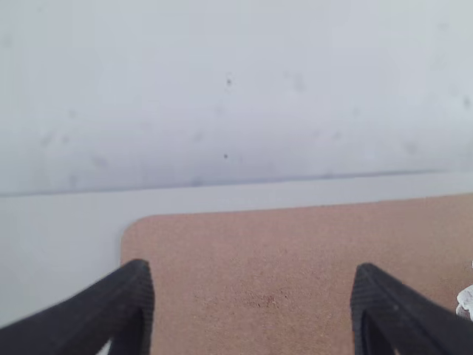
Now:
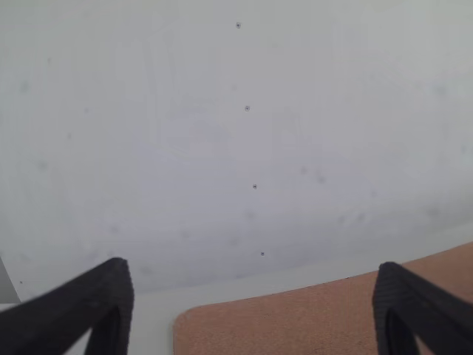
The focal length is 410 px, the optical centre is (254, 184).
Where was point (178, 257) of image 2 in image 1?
[135, 149]
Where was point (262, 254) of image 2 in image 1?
[225, 156]
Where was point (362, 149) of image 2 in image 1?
[350, 65]
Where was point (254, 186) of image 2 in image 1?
[228, 82]
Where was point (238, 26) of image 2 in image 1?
out of view
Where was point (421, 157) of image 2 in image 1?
[410, 88]
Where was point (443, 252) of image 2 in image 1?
[427, 198]
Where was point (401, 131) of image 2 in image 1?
[394, 57]
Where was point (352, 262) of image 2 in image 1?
[328, 188]
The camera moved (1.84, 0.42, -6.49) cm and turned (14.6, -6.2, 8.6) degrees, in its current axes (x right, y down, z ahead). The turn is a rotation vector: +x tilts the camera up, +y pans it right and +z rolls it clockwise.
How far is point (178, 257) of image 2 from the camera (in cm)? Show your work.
Same point in image 1: (135, 149)
Lens distortion: too large to triangulate
Estimated depth ≈ 79.5 cm
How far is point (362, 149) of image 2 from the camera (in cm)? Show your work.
Same point in image 1: (350, 65)
Lens distortion: too large to triangulate
Estimated depth ≈ 78.3 cm
